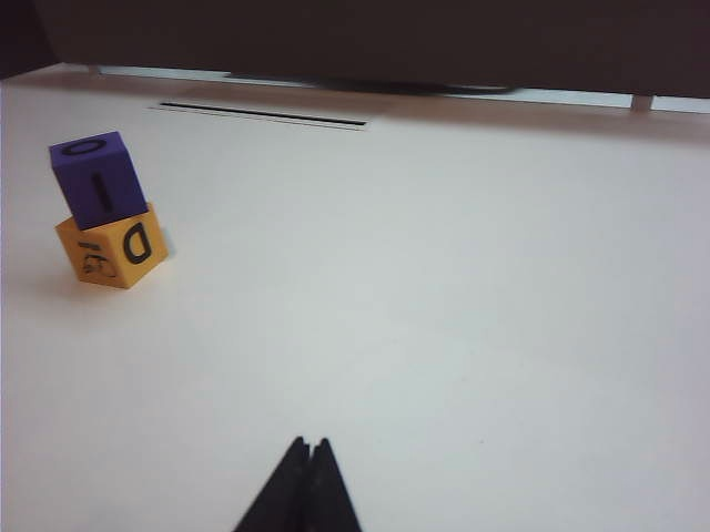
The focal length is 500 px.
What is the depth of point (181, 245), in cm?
44.7
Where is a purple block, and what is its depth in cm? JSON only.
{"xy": [92, 166], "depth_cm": 35.9}
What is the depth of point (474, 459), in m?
0.252
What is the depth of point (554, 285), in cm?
36.2
